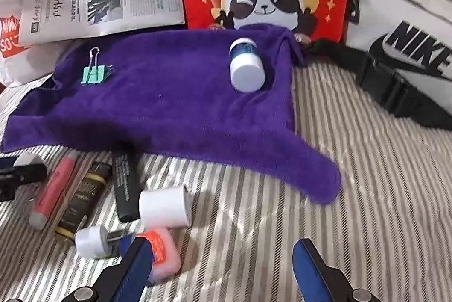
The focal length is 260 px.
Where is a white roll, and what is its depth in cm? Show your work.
Position in the image: (164, 204)
Edges: (164, 188), (166, 228)
Size in pixels = sqrt((166 - 164)**2 + (228 - 188)**2) = 40 px
Real size ~ 2.7 cm
Distance = focal length * real size / size in pixels = 260 * 2.7 / 40 = 17.6 cm
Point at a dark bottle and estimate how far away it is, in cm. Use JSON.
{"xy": [83, 200], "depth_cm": 19.5}
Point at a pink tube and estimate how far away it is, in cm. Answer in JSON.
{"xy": [53, 189], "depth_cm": 20.4}
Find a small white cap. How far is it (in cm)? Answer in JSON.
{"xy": [91, 241], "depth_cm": 15.9}
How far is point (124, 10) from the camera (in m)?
0.32
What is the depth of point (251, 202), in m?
0.19
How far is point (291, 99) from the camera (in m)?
0.22
